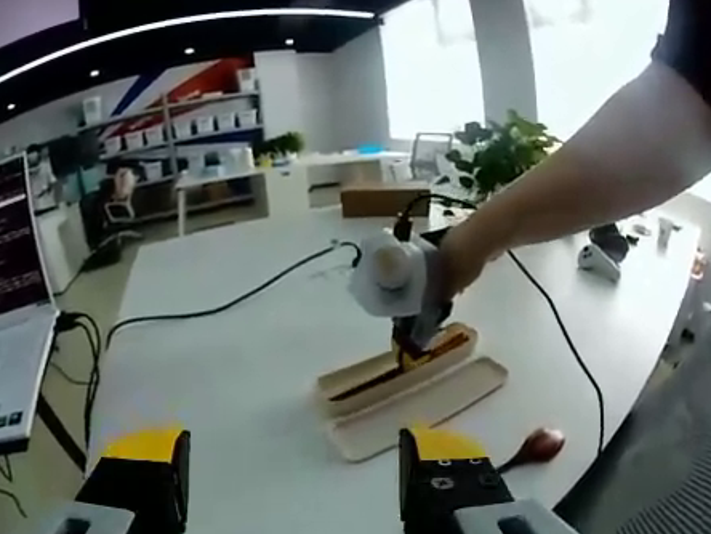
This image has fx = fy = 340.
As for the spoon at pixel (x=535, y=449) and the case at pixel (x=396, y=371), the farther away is the case.
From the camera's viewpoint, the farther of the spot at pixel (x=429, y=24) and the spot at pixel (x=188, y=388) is the spot at pixel (x=429, y=24).
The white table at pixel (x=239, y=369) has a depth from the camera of 44.1 centimeters.
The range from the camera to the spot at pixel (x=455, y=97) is 328.2 centimeters.
